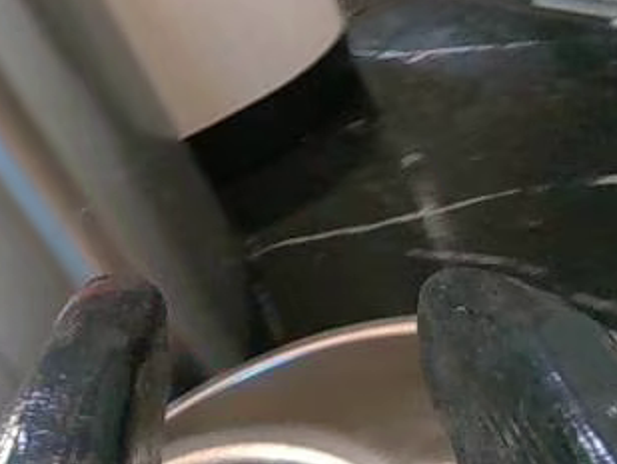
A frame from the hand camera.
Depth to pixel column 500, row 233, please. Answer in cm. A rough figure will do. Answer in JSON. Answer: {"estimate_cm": 28}
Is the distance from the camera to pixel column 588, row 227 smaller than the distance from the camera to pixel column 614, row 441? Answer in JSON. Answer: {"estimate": false}
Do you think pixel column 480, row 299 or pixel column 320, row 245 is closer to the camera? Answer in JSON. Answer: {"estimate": "pixel column 480, row 299"}
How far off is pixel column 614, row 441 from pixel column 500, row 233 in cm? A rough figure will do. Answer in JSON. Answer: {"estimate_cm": 22}
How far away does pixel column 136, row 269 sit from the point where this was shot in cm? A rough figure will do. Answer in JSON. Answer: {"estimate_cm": 25}
